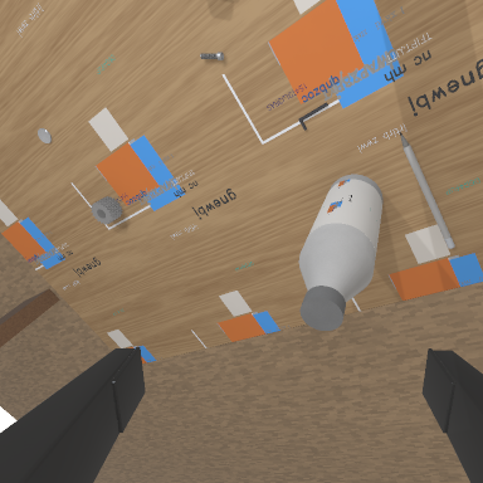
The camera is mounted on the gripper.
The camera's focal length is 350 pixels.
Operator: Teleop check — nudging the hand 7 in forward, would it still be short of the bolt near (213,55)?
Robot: Yes.
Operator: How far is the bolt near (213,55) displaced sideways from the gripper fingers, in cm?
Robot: To be in line with the bolt near (213,55), the fingertips should slide 7 cm left.
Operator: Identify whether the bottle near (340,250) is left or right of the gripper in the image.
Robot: The lateral correction needed for the bottle near (340,250) is to the right.
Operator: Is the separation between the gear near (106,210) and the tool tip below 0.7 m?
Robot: Yes.
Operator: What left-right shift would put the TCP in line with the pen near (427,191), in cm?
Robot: With respect to the gripper tips, the lateral displacement of the pen near (427,191) is 14 cm right.
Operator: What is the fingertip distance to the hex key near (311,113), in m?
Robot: The Euclidean distance from the gripper fingertips to the hex key near (311,113) is 0.30 m.
